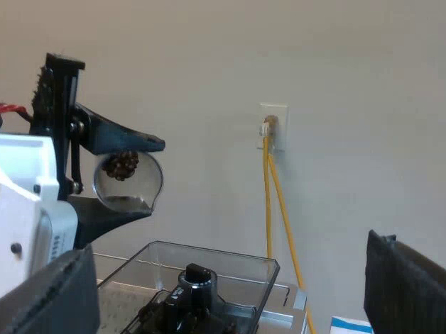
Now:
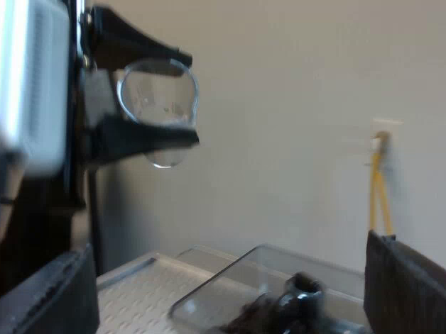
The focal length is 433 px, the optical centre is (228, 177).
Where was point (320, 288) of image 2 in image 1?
[210, 278]
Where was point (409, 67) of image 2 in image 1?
[288, 54]
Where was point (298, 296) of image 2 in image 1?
[189, 289]
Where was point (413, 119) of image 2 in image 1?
[296, 102]
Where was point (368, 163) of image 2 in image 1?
[260, 146]
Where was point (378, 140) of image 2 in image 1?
[267, 124]
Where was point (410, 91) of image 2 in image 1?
[291, 76]
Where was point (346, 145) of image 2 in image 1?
[239, 131]
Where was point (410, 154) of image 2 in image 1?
[296, 135]
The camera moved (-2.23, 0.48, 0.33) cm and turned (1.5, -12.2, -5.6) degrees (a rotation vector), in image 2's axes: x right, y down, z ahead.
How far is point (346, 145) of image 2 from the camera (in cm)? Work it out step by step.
Same point in image 1: (239, 131)
Lens distortion: small
Without the rotation = (239, 131) rotated by (-1.5, 12.2, 5.6) degrees = (337, 147)
Disparity in x = 337 − 346 = -9 px, too small to triangulate
Depth ≈ 111.5 cm
